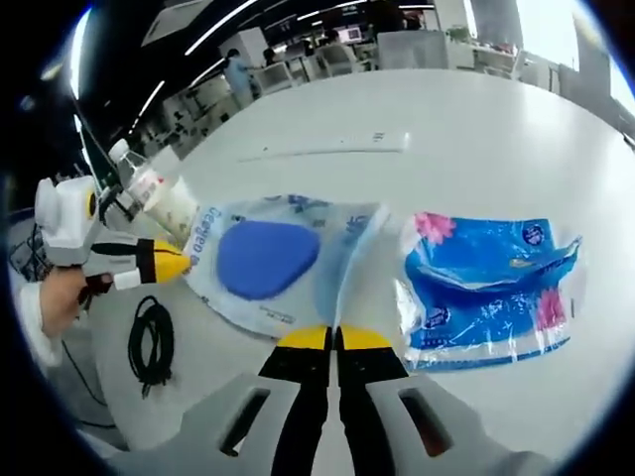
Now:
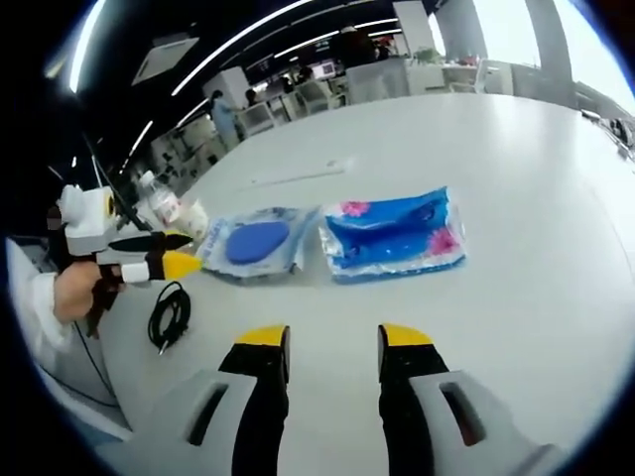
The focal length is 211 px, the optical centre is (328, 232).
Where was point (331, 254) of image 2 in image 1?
[405, 325]
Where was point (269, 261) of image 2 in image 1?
[289, 304]
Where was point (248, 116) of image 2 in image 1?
[265, 75]
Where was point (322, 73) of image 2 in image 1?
[348, 38]
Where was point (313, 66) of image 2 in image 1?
[338, 30]
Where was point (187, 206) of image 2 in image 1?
[167, 187]
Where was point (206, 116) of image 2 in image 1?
[221, 76]
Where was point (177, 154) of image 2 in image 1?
[189, 113]
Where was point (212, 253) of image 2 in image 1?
[201, 260]
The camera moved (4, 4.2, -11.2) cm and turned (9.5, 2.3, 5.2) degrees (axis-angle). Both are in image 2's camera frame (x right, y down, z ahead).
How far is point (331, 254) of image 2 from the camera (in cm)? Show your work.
In image 1: (405, 325)
Lens distortion: too large to triangulate
Depth ≈ 20.6 cm
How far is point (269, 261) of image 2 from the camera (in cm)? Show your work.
In image 1: (289, 304)
Lens distortion: small
With the camera's turn undone = (289, 304) rotated by (-9.5, -2.3, -5.2) degrees = (286, 351)
Parallax in y = 351 − 261 = 90 px
Pixels from centre = 351 − 232 = 119 px
Depth = (focal length × move down − pixels from centre × move ahead) ÷ parallax = (211 × 4.2 − 119 × (-11.2)) ÷ 90 = (886.2 − (-1332.8)) ÷ 90 = 2219 ÷ 90 = 24.7 cm
